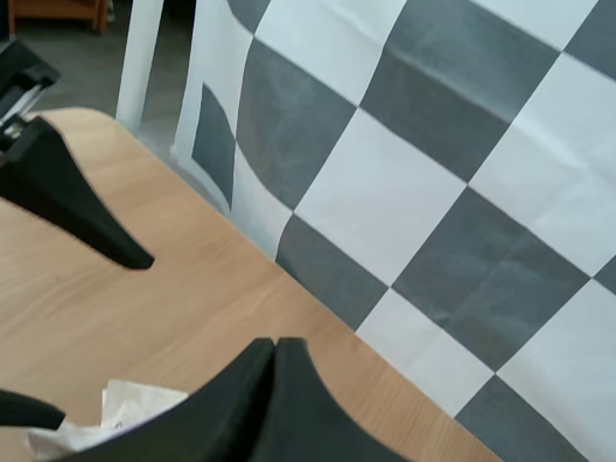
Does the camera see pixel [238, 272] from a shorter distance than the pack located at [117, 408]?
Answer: no
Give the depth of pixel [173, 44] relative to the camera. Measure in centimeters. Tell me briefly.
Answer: Seen from the camera, pixel [173, 44] lies at a depth of 290 cm.
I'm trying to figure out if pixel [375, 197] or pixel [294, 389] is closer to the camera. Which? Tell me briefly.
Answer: Of pixel [375, 197] and pixel [294, 389], the lower depth value goes to pixel [294, 389].
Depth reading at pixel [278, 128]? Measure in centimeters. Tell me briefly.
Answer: In camera coordinates, pixel [278, 128] has a depth of 58 cm.
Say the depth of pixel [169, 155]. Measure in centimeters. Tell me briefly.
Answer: Pixel [169, 155] sits 75 cm from the camera.
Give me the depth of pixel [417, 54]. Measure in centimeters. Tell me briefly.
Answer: The camera is separated from pixel [417, 54] by 46 cm.
